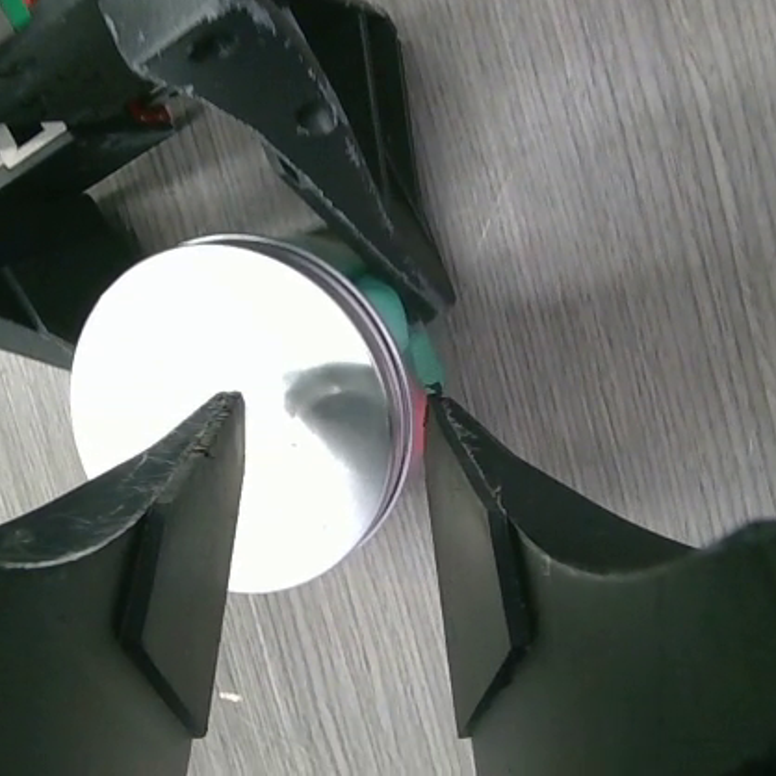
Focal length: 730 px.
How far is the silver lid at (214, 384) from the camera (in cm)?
16.7
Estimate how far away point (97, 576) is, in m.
0.063
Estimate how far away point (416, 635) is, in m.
0.232
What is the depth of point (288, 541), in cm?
16.3
